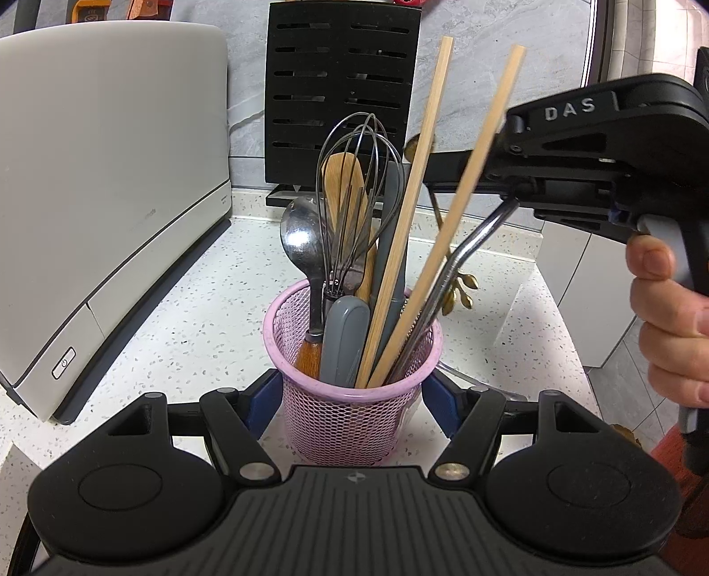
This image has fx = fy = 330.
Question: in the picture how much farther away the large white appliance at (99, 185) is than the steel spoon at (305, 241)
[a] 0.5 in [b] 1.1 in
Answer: b

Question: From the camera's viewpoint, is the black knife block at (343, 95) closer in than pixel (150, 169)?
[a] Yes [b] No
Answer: b

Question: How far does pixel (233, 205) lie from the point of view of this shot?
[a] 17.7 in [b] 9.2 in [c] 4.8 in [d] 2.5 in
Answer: a

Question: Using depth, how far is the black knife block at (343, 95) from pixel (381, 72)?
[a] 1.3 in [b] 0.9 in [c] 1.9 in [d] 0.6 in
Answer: c

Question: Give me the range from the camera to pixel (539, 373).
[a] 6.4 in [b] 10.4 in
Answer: b

